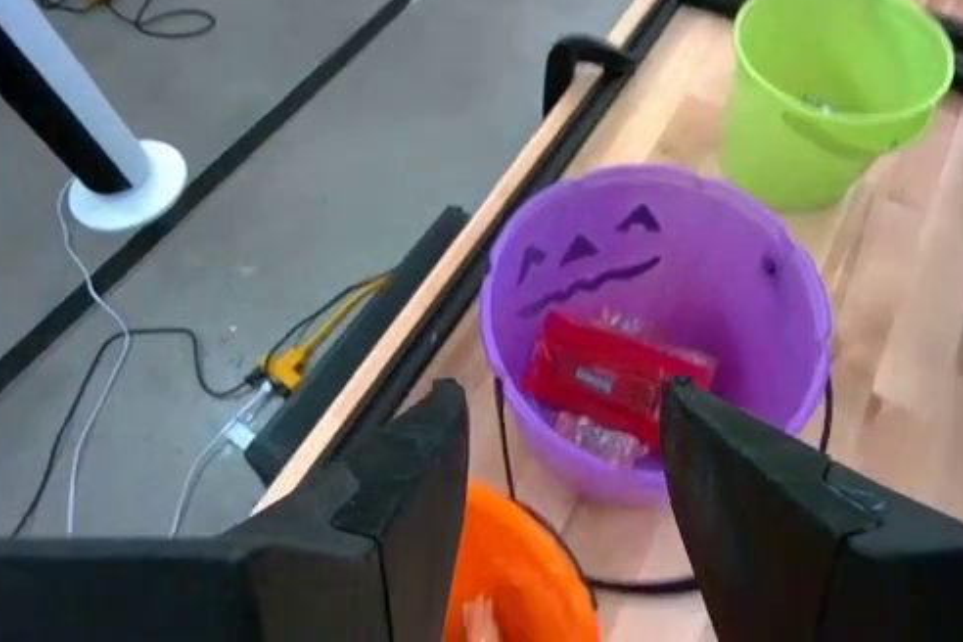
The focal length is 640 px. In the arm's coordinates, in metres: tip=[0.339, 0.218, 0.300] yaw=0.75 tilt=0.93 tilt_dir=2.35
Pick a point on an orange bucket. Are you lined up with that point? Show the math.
Orange bucket: at (496, 537)
Where the gripper would land if it went straight down: (555, 576)
Gap right in the image ≈ -0.025 m
Gap up in the image ≈ 0.020 m
Image right, in the arm's axes = (cos(yaw), sin(yaw)) = (cos(0.75), sin(0.75)) = (0.732, 0.682)
Image up, in the arm's axes = (-sin(yaw), cos(yaw)) = (-0.682, 0.732)
Move = gap right · image right + gap up · image up = -0.025 · (0.732, 0.682) + 0.020 · (-0.682, 0.732) = (-0.032, -0.002) m
Goal = tip + move = (0.339, 0.218) + (-0.032, -0.002) = (0.307, 0.216) m
Length of the move = √((-0.032)² + (-0.002)²) = 0.032 m
Lined up (within 0.02 m)? 0.032 ≥ 0.02, so no
